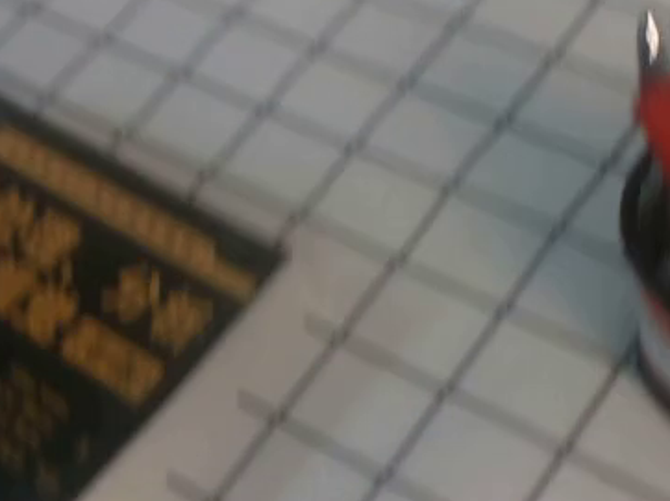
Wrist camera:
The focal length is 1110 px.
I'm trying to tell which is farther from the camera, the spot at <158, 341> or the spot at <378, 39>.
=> the spot at <378, 39>
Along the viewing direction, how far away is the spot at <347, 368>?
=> about 411 millimeters
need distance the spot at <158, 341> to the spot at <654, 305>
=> about 188 millimeters
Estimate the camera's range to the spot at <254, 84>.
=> about 492 millimeters
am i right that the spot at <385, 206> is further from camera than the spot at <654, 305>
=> yes
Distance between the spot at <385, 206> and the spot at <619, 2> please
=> about 132 millimeters
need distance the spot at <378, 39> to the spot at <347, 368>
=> about 156 millimeters
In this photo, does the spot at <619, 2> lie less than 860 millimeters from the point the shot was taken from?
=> yes
